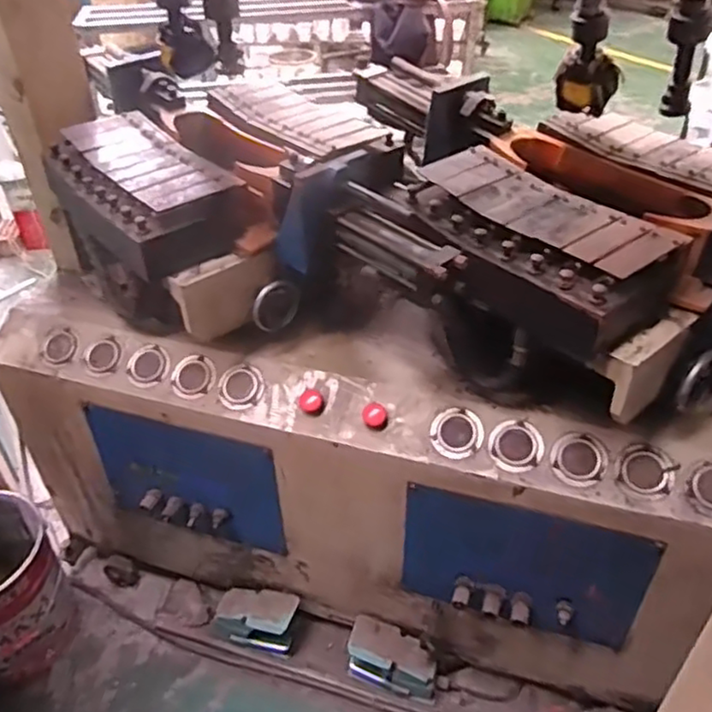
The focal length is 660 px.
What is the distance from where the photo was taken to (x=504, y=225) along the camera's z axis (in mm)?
1001

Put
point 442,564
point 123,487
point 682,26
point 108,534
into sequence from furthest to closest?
point 108,534 → point 123,487 → point 442,564 → point 682,26

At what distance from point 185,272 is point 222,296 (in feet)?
0.27

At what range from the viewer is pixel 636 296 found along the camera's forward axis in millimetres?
917

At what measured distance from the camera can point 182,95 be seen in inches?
54.51

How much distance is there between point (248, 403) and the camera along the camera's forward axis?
1231mm

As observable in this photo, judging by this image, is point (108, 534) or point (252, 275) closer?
point (252, 275)

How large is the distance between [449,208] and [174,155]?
1.781 ft

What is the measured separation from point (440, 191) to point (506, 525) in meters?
0.59

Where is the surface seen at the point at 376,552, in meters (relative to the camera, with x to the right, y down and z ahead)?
(0.043, 0.403, 1.357)

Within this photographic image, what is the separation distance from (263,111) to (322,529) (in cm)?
89.4

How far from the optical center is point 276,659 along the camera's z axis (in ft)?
5.17

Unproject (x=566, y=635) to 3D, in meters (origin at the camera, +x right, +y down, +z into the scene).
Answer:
(0.417, 0.554, 1.312)

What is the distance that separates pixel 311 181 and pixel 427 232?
209mm

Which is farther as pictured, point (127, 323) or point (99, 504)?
point (99, 504)

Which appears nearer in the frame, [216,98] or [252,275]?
[252,275]

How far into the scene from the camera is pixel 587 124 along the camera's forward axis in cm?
130.8

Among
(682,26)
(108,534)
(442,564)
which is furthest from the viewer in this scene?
(108,534)

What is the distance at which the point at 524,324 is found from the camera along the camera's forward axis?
1.11 m

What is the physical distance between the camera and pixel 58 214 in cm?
144.6

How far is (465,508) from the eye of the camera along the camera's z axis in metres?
1.19

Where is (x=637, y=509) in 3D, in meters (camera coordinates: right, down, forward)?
(0.453, 0.247, 1.063)

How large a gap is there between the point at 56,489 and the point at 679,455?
1.42 m
